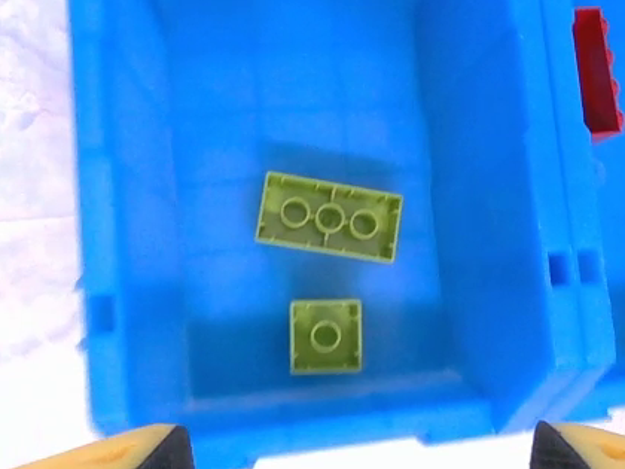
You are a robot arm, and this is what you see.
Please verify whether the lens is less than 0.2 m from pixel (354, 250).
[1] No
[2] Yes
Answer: 1
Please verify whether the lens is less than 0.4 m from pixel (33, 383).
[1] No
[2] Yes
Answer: 2
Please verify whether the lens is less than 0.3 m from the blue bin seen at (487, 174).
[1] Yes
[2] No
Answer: 1
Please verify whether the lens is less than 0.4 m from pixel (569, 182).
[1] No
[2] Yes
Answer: 2
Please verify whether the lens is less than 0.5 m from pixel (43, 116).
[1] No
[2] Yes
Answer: 2
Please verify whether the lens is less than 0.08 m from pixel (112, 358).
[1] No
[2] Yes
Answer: 1
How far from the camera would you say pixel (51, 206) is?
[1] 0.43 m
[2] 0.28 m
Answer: 2
